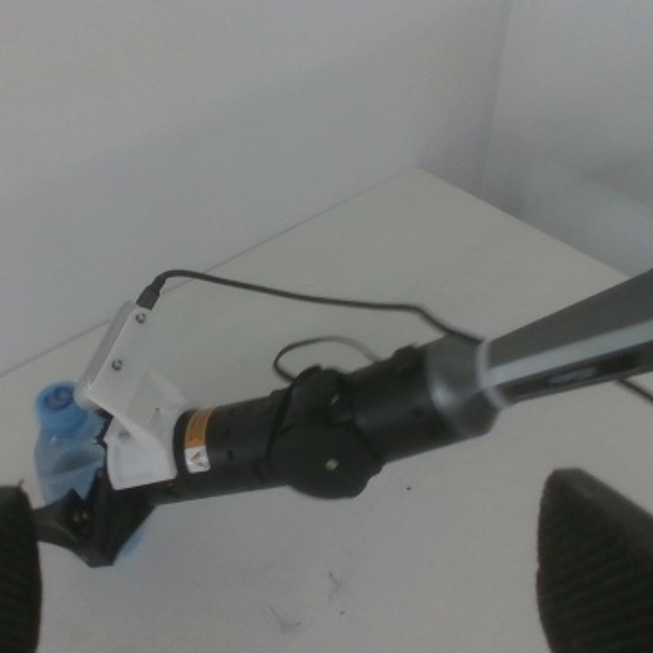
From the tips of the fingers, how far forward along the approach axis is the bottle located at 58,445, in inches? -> approximately 13.8 inches
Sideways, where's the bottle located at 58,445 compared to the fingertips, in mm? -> left: 130 millimetres
